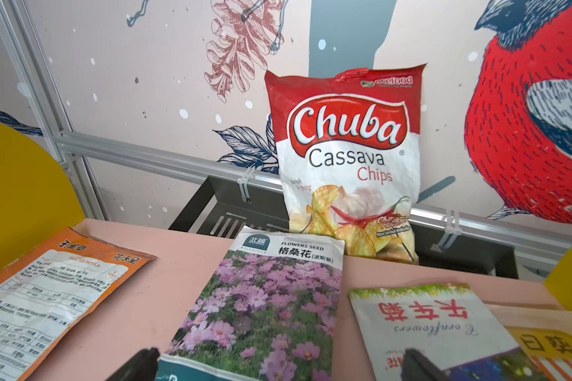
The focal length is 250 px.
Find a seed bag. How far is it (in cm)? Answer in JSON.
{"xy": [245, 364], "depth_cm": 15.9}
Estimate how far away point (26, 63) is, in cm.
46.3
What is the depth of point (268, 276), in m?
0.218
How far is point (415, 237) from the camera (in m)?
0.309
